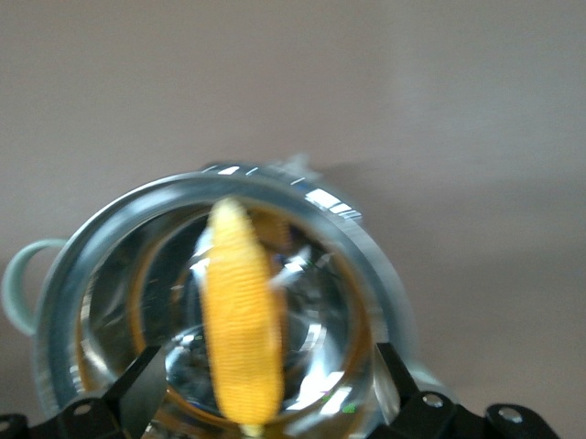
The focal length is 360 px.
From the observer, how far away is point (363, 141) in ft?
1.09

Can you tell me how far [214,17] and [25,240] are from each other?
30.0 centimetres

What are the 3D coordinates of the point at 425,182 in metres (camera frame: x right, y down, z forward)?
(0.122, -0.036, 0.330)

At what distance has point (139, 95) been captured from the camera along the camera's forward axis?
0.35m

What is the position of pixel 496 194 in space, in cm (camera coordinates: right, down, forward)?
(18.6, -2.5, 32.6)

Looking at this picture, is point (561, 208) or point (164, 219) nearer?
point (164, 219)

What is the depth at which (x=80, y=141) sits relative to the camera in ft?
1.17

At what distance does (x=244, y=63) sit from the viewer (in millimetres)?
337

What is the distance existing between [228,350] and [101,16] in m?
0.35

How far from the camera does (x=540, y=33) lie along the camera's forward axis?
31.4 cm

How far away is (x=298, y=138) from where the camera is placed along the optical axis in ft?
1.11

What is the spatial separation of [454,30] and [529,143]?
123 millimetres

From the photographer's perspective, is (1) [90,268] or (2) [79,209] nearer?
(1) [90,268]

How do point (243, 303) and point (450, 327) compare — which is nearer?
point (243, 303)

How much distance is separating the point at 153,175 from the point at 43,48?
0.554ft

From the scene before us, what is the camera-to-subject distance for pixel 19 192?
0.36 metres

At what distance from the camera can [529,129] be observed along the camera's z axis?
0.32 m

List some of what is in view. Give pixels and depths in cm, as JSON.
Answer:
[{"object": "corn", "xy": [240, 320], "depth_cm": 19.6}]
